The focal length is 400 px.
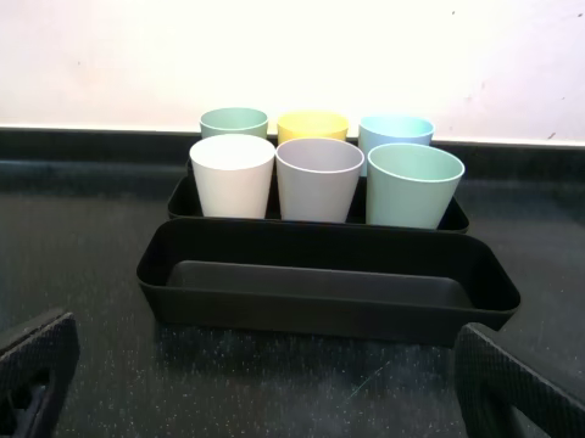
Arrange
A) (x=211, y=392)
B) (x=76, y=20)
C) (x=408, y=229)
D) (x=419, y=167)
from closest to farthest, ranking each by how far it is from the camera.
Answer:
(x=211, y=392), (x=408, y=229), (x=419, y=167), (x=76, y=20)

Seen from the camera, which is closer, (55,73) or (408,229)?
(408,229)

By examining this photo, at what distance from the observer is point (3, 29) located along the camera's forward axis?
0.495 meters

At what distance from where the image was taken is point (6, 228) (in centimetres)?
39.9

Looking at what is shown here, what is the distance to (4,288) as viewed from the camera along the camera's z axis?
1.047 feet

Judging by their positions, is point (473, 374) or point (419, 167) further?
point (419, 167)

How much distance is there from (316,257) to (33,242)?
0.946 ft

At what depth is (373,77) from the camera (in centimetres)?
54.4

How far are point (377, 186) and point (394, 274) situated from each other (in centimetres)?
8.1

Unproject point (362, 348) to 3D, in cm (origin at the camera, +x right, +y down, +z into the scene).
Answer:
(5.0, 9.5, 29.4)

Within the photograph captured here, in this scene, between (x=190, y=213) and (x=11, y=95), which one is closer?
(x=190, y=213)

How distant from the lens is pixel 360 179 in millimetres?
425

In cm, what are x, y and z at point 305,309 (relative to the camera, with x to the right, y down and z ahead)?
(0.8, 6.4, 28.2)

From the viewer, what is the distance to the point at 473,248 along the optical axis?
34.8cm

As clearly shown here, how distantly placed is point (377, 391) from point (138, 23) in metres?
0.509

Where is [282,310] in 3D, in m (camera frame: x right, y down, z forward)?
(-0.008, 0.066, 0.283)

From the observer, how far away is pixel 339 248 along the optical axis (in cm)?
35.7

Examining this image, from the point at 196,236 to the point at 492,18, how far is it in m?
0.452

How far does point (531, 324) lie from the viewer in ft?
1.063

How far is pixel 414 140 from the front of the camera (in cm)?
44.2

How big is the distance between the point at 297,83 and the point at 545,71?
317 millimetres

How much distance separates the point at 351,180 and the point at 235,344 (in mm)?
181

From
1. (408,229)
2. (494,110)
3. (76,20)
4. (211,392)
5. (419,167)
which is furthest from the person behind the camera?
(494,110)
